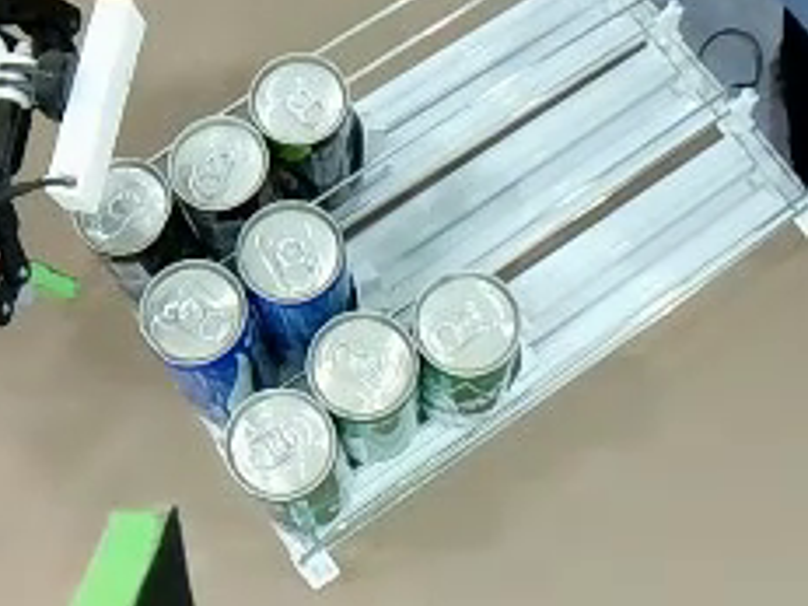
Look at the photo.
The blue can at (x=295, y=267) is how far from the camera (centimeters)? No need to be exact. 59 centimeters
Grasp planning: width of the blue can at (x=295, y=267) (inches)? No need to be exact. 2 inches
